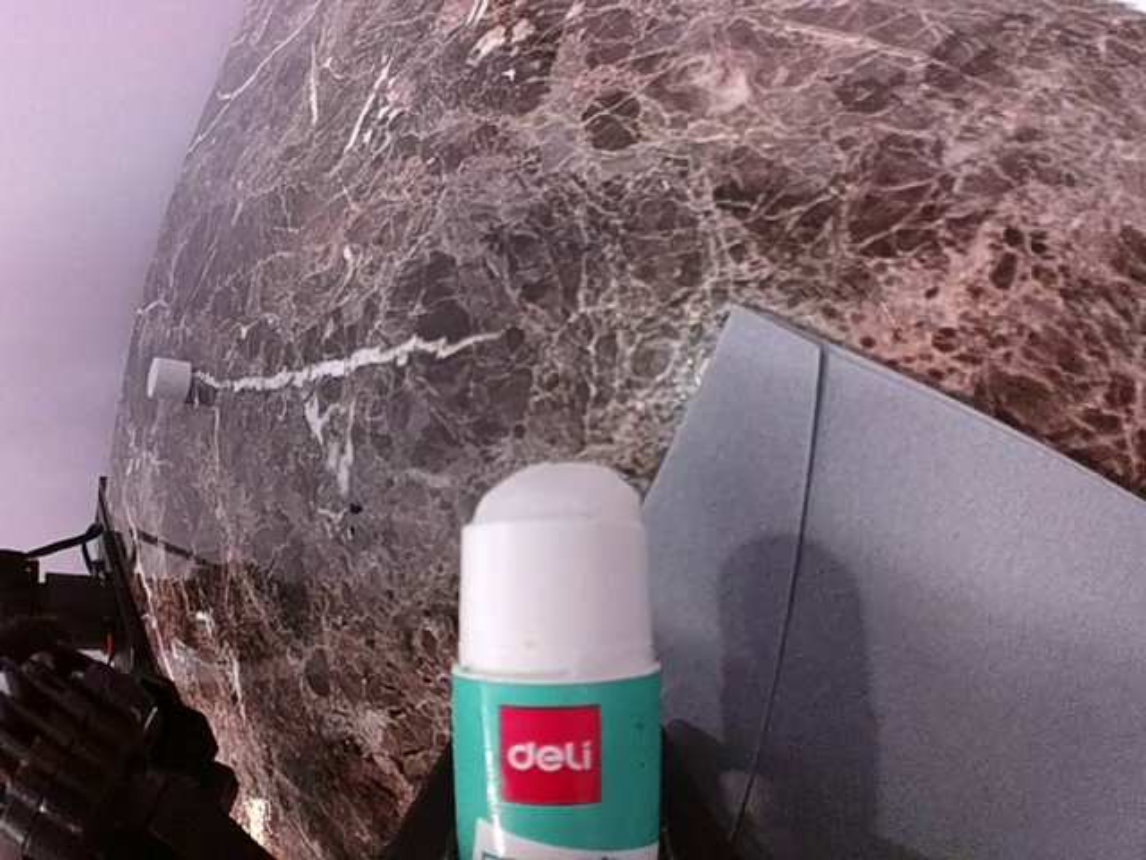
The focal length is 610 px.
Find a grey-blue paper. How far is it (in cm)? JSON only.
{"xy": [901, 592], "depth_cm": 7.5}
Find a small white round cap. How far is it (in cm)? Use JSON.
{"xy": [555, 545], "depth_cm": 5.8}
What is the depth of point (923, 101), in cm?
7.9
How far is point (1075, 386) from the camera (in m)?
0.06
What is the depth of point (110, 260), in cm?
47.7
